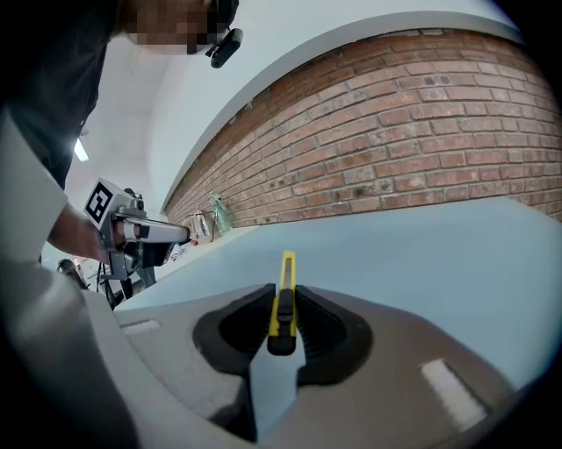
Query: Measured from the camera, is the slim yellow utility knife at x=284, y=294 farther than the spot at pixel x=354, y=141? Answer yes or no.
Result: No.
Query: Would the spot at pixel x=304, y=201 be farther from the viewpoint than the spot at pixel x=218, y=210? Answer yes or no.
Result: No.
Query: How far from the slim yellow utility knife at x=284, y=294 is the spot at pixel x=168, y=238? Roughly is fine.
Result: 0.19 meters.
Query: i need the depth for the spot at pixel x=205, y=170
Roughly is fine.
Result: 1.00 meters.
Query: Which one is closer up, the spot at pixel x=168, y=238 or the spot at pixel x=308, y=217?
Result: The spot at pixel x=168, y=238.
